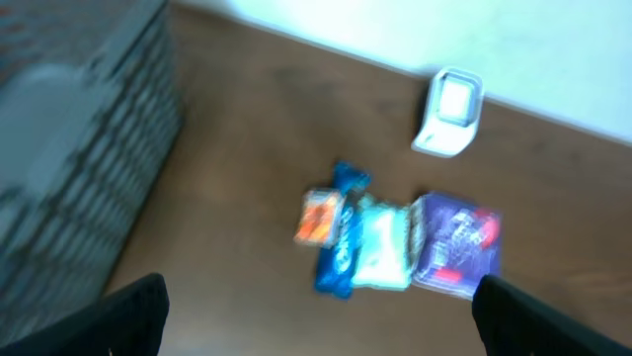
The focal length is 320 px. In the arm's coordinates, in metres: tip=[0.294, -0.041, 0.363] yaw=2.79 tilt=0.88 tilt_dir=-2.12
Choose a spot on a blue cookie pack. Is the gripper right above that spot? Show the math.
Blue cookie pack: pixel (339, 256)
Where the gripper would land: (253, 307)
Error right in the image ~ 0.109 m
Error up in the image ~ 0.067 m
Image right, in the arm's axes = (cos(yaw), sin(yaw)) = (cos(2.79), sin(2.79)) = (-0.939, 0.344)
Image up, in the arm's axes = (-sin(yaw), cos(yaw)) = (-0.344, -0.939)
Move = error right * image right + error up * image up = 0.109 * (-0.939, 0.344) + 0.067 * (-0.344, -0.939) = (-0.125, -0.025) m
Target = tip + move = (0.294, -0.041) + (-0.125, -0.025) = (0.169, -0.066) m
Length of the move = sqrt((-0.125)**2 + (-0.025)**2) = 0.127 m
Lined up (within 0.02 m)? 0.127 >= 0.02, so no
